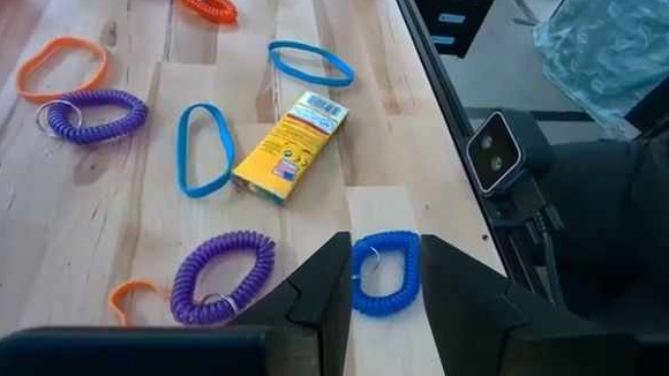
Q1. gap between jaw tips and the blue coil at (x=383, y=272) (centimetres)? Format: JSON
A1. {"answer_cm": 11.4}

